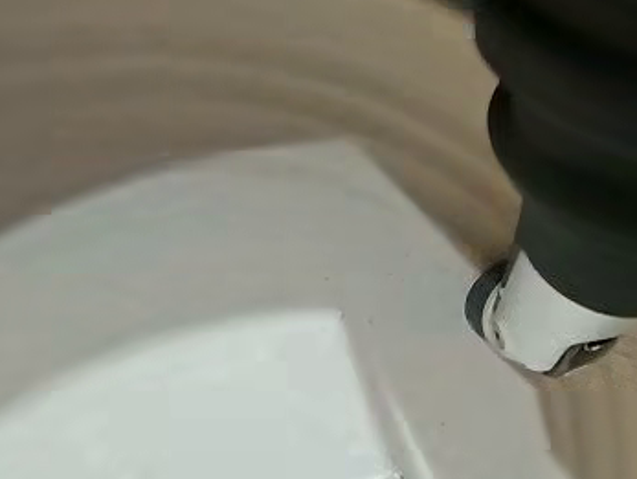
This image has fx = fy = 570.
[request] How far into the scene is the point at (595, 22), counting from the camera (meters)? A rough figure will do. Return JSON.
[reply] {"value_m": 0.07}
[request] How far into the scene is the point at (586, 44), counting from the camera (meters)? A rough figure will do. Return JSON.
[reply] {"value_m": 0.07}
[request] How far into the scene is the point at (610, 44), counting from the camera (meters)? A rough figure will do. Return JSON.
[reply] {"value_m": 0.07}
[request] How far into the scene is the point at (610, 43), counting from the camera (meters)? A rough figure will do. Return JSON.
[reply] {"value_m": 0.07}
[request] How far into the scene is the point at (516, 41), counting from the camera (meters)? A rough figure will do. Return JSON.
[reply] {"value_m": 0.08}
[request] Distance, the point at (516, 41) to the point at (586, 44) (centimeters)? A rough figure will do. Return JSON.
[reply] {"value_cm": 1}
